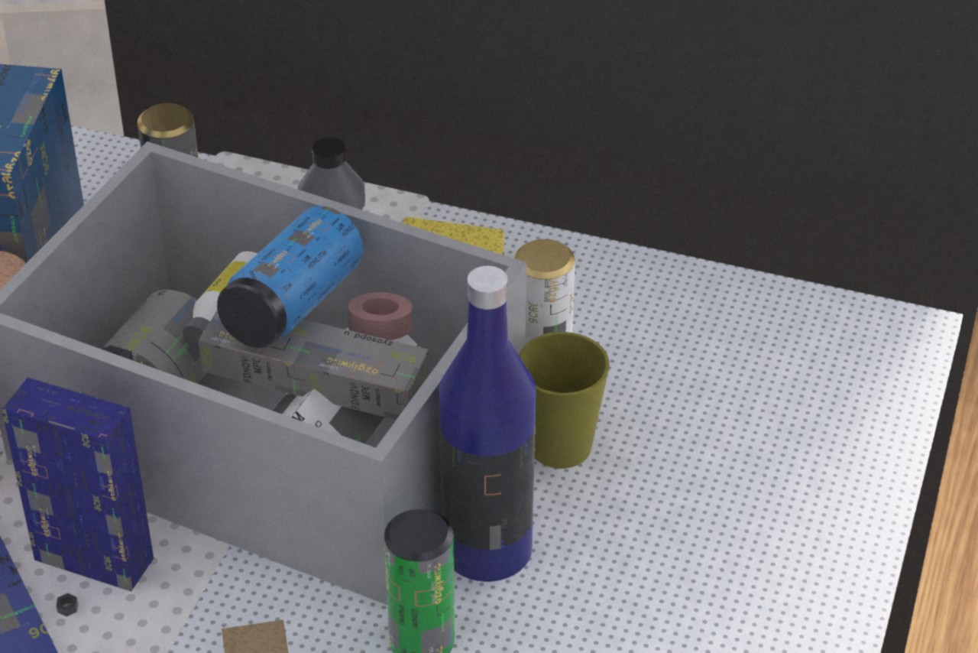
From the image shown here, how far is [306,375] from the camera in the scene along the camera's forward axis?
175.9cm

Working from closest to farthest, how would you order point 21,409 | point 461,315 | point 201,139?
point 21,409 < point 461,315 < point 201,139

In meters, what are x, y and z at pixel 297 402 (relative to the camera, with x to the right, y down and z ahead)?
(-0.161, 0.064, 1.776)

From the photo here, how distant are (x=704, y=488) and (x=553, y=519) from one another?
13.6 cm

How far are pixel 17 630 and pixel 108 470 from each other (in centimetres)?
16.2

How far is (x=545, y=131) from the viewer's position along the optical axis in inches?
85.86

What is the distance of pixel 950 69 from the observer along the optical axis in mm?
1978

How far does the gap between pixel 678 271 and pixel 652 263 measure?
0.090 ft

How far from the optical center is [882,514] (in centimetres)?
181.4

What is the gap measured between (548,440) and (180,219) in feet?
1.335

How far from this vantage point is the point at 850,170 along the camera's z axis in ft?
6.857

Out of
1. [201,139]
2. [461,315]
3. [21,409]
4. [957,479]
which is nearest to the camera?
[21,409]

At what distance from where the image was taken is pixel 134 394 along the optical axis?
171.5 cm

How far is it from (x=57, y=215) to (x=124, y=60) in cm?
39.1

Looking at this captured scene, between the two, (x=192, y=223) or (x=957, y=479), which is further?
(x=957, y=479)

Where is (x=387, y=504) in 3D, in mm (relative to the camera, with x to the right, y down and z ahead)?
(-80, 140, 1664)

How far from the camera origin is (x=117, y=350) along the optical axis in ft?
5.937

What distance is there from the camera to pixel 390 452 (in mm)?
1635

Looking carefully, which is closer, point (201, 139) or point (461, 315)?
point (461, 315)

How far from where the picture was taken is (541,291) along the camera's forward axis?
1.852m

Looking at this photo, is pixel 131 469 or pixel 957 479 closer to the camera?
pixel 131 469

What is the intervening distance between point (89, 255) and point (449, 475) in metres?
0.406

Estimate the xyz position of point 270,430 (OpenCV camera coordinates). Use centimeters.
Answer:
(-17.1, 8.2, 166.3)
